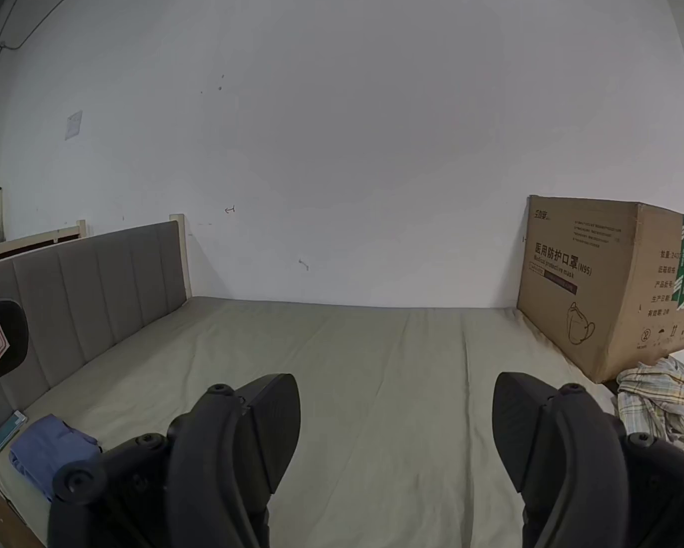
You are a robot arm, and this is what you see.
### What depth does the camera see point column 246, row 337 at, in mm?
894 mm

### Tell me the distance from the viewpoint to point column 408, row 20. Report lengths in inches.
32.6 in

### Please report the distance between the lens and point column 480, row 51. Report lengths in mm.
814 mm

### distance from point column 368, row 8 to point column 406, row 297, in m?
1.252 m

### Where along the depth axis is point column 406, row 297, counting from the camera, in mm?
1141 mm

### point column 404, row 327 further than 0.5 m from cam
yes

